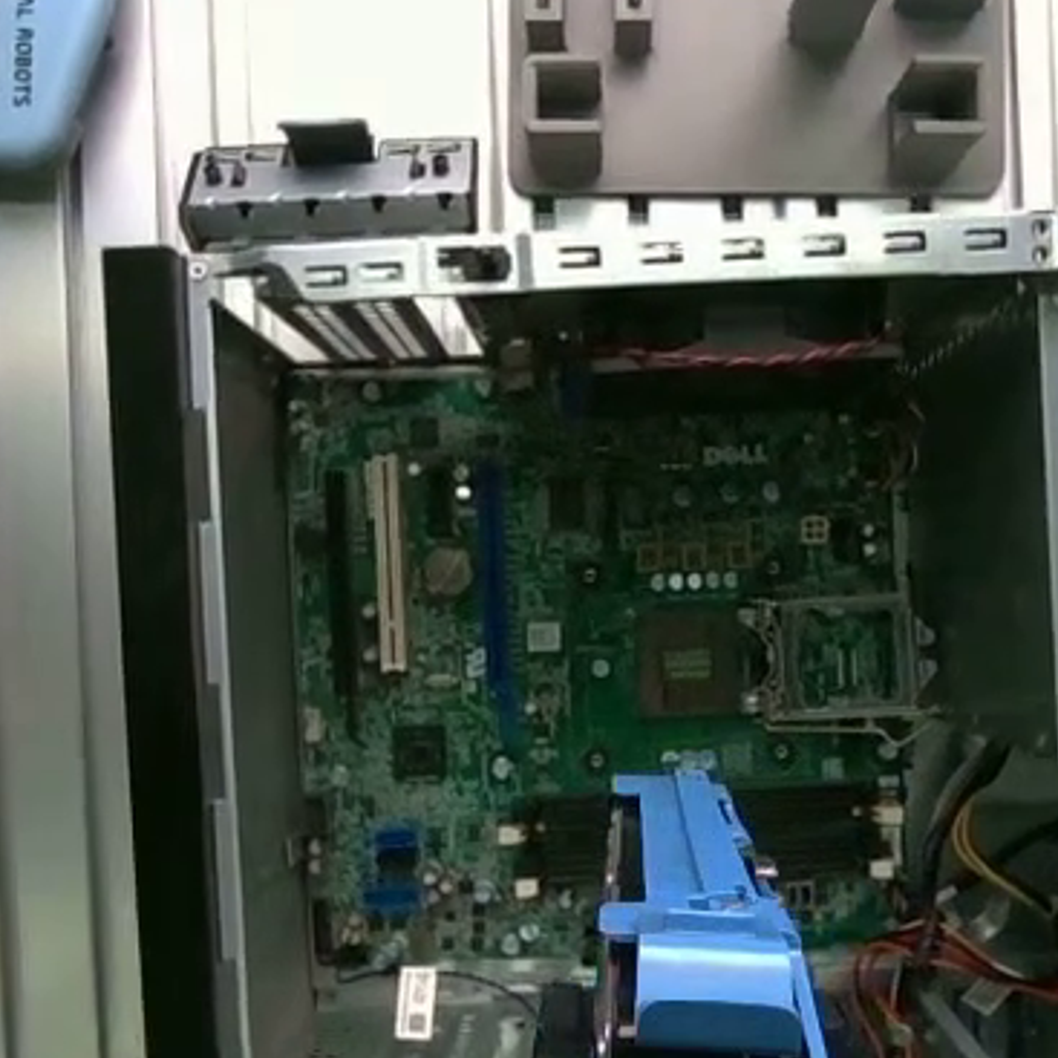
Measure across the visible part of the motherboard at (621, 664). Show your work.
True size ≈ 24.4 cm
Edge pixels: (301, 672), (918, 657)
Apparent size = √((918 - 301)² + (672 - 657)²) = 617 px
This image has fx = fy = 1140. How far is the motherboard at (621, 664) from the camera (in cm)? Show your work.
Distance = focal length × true size / apparent size = 1140 × 24.4 / 617 = 45.1 cm
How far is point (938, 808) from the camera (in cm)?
45.9
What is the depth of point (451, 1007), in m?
0.447
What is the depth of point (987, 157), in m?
0.475
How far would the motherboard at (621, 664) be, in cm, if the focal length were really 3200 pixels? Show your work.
Distance = focal length × true size / apparent size = 3200 × 24.4 / 617 = 126.5 cm
